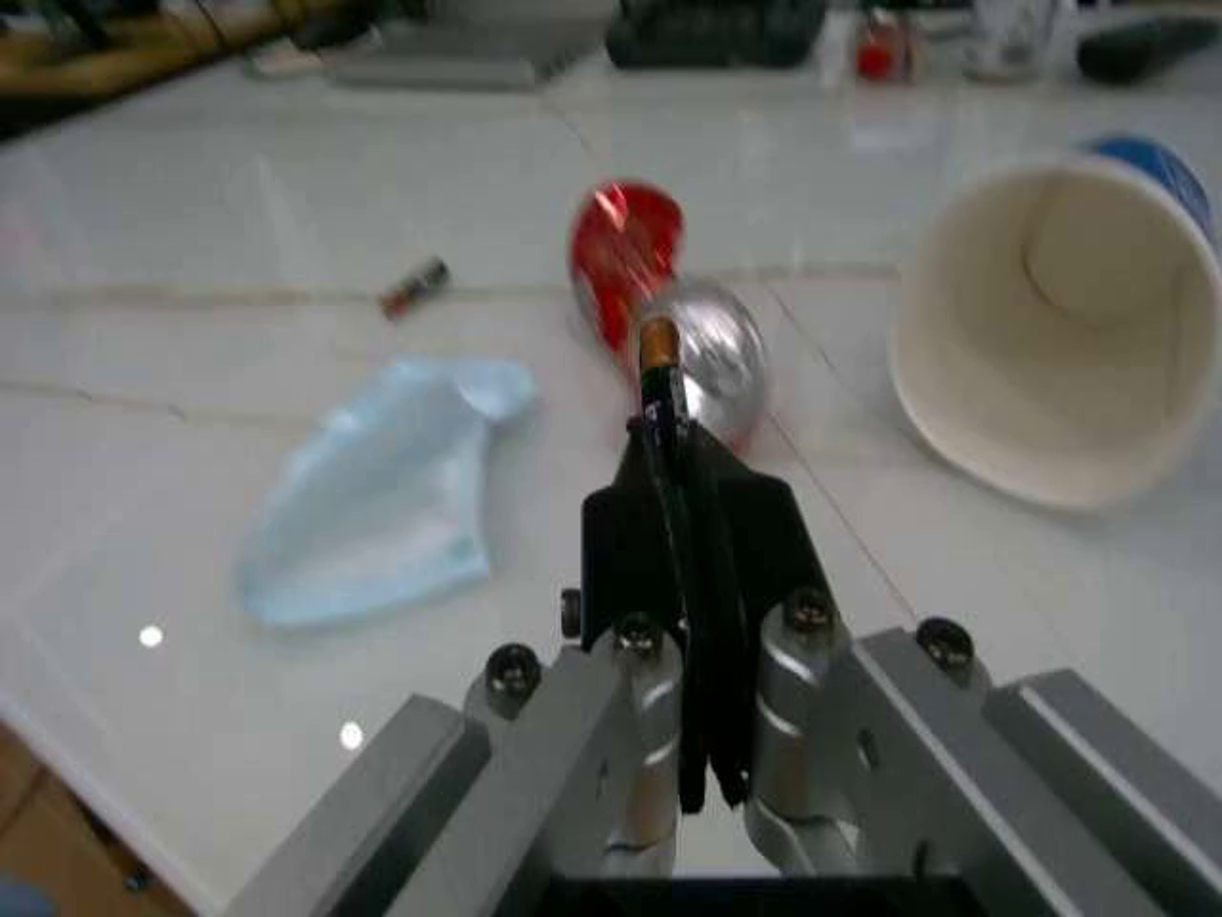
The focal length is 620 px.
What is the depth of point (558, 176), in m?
0.469
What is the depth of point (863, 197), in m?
0.383
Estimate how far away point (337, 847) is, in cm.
6.4
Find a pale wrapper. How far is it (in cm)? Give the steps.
Pixel: (382, 497)
Opposite edges: (289, 463), (483, 521)
Apparent span = √((483 − 289)² + (521 − 463)²) = 202 px
Real span ≈ 8.3 cm
Distance = focal length × real span ÷ apparent span = 620 × 8.3 ÷ 202 = 25.5 cm
